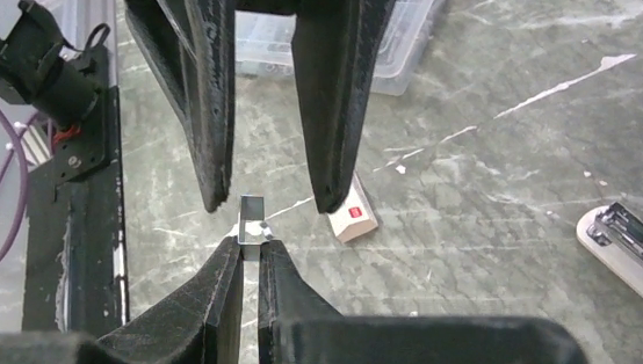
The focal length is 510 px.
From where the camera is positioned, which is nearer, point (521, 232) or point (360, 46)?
point (360, 46)

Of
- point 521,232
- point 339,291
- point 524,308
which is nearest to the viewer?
point 524,308

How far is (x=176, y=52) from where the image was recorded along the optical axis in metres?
0.150

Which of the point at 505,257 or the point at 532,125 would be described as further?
the point at 532,125

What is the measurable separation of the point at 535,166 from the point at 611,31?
0.399 ft

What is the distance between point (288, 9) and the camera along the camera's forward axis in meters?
0.178

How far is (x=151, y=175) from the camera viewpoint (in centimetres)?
48.5

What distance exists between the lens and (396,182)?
0.387 metres

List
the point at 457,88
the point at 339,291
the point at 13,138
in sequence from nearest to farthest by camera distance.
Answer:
the point at 339,291
the point at 457,88
the point at 13,138

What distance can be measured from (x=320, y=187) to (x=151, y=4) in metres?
0.080

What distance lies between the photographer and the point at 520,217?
0.343 meters

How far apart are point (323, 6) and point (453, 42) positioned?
312 mm

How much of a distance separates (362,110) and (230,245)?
50 mm

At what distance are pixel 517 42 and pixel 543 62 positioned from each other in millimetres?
29

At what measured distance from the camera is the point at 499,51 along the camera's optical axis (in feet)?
1.349

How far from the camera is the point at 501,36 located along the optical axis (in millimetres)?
417

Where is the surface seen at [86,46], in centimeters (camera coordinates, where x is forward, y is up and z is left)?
(60.8, 17.0, 29.6)

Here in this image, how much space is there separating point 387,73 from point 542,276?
18.2 centimetres

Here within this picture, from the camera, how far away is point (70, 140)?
0.543 m

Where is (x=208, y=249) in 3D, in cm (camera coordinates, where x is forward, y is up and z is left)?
(41.8, -5.7, 9.6)

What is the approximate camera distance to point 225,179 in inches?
4.81

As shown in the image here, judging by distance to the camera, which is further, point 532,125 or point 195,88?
point 532,125

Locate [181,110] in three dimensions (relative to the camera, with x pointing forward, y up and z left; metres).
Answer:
(0.144, 0.021, 0.041)
